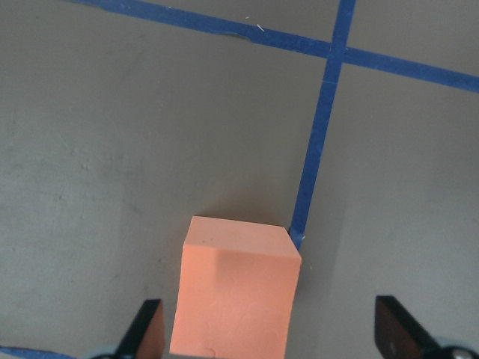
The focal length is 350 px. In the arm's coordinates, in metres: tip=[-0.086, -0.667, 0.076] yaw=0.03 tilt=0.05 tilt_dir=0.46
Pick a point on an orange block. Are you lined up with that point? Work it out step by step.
Orange block: at (236, 288)
Where the gripper would land: (263, 292)
Gap right in the picture ≈ -0.014 m
Gap up in the picture ≈ 0.002 m
Picture right, in the arm's axes = (cos(yaw), sin(yaw)) = (cos(0.03), sin(0.03)) = (1.000, 0.030)
Picture up, in the arm's axes = (-sin(yaw), cos(yaw)) = (-0.030, 1.000)
Move = gap right × picture right + gap up × picture up = -0.014 × (1.000, 0.030) + 0.002 × (-0.030, 1.000) = (-0.014, 0.002) m
New position = tip + move = (-0.086, -0.667) + (-0.014, 0.002) = (-0.100, -0.665) m
Distance to move = √((-0.014)² + 0.002²) = 0.014 m
Lined up (within 0.02 m)? 0.014 < 0.02, so yes
